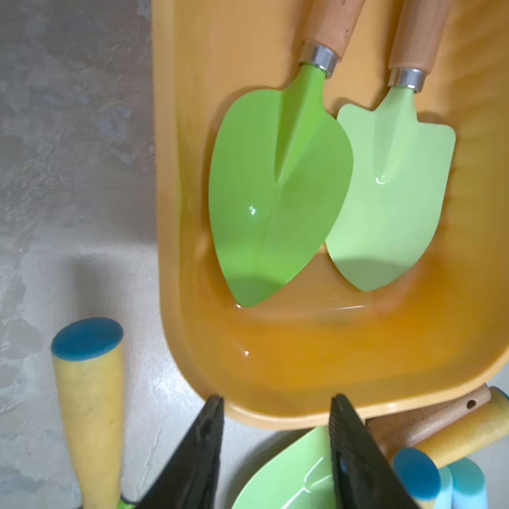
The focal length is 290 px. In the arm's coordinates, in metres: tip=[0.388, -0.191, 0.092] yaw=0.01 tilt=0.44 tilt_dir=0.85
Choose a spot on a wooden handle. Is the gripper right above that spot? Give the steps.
Wooden handle: pixel (422, 18)
Where the gripper would land: (255, 339)
Offset right in the picture: about 0.081 m
Offset up in the picture: about 0.146 m
Picture right, in the arm's axes = (cos(yaw), sin(yaw)) = (cos(0.01), sin(0.01)) = (1.000, 0.010)
Picture up, in the arm's axes = (-sin(yaw), cos(yaw)) = (-0.010, 1.000)
Move = offset right * picture right + offset up * picture up = 0.081 * (1.000, 0.010) + 0.146 * (-0.010, 1.000) = (0.080, 0.147) m
Goal = tip + move = (0.388, -0.191) + (0.080, 0.147) = (0.468, -0.044) m
Distance to move = sqrt(0.080^2 + 0.147^2) = 0.167 m
Lined up (within 0.02 m)? 0.167 >= 0.02, so no
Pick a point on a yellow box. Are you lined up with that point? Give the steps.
Yellow box: pixel (405, 345)
Where the gripper would land: (255, 339)
Offset right in the picture: about 0.077 m
Offset up in the picture: about -0.006 m
Picture right, in the arm's axes = (cos(yaw), sin(yaw)) = (cos(0.01), sin(0.01)) = (1.000, 0.010)
Picture up, in the arm's axes = (-sin(yaw), cos(yaw)) = (-0.010, 1.000)
Move = offset right * picture right + offset up * picture up = 0.077 * (1.000, 0.010) + (-0.006) * (-0.010, 1.000) = (0.077, -0.005) m
Goal = tip + move = (0.388, -0.191) + (0.077, -0.005) = (0.465, -0.196) m
Distance to move = sqrt(0.077^2 + (-0.005)^2) = 0.077 m
Lined up (within 0.02 m)? 0.077 >= 0.02, so no
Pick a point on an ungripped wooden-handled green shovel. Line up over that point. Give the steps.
Ungripped wooden-handled green shovel: pixel (281, 154)
Where the gripper would land: (255, 339)
Offset right in the picture: about 0.014 m
Offset up in the picture: about 0.086 m
Picture right, in the arm's axes = (cos(yaw), sin(yaw)) = (cos(0.01), sin(0.01)) = (1.000, 0.010)
Picture up, in the arm's axes = (-sin(yaw), cos(yaw)) = (-0.010, 1.000)
Move = offset right * picture right + offset up * picture up = 0.014 * (1.000, 0.010) + 0.086 * (-0.010, 1.000) = (0.013, 0.086) m
Goal = tip + move = (0.388, -0.191) + (0.013, 0.086) = (0.401, -0.105) m
Distance to move = sqrt(0.013^2 + 0.086^2) = 0.087 m
Lined up before the move (within 0.02 m)? 0.087 >= 0.02, so no
